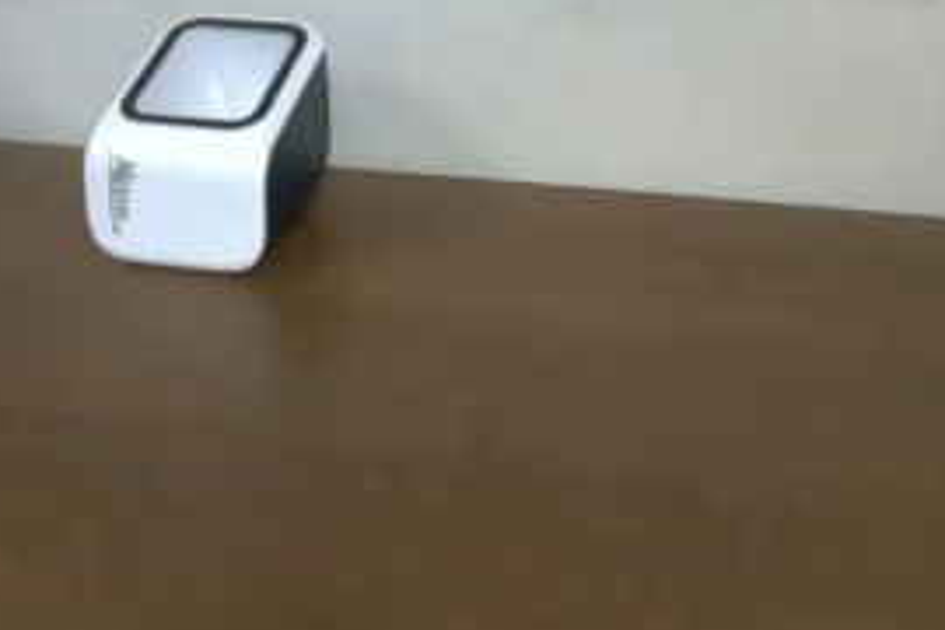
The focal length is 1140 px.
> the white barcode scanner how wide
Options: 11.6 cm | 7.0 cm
11.6 cm
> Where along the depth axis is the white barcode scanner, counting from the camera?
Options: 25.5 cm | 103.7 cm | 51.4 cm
51.4 cm
